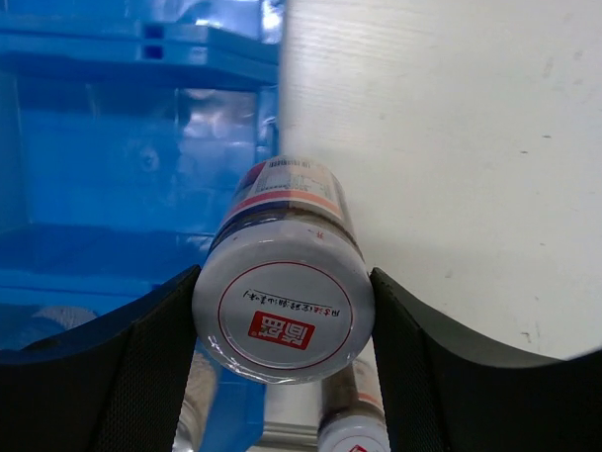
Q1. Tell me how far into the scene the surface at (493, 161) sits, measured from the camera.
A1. 335 millimetres.

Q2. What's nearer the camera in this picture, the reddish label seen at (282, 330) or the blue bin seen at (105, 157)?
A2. The reddish label.

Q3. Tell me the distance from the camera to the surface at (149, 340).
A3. 95 millimetres.

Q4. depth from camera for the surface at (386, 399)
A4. 115 millimetres.

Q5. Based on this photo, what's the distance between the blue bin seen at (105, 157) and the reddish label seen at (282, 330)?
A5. 279 millimetres.

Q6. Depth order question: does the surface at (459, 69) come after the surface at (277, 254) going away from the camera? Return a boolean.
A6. True

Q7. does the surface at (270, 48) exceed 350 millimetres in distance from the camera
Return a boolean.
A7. False

